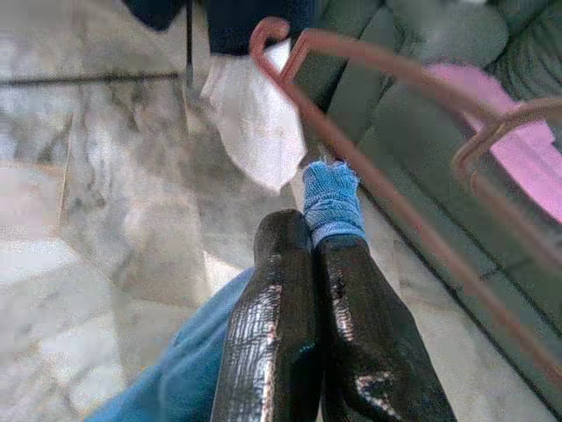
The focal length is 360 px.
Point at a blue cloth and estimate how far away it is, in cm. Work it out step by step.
Position in the image: (332, 210)
Endpoints: (304, 205), (358, 198)
Span in pixels = √((358 - 304)² + (205 - 198)²) = 54 px
Physical span ≈ 1.5 cm
Distance = focal length × physical span / span in pixels = 360 × 1.5 / 54 = 10.0 cm
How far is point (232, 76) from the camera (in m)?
0.697
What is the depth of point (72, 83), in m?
1.018
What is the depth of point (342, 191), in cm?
9.6
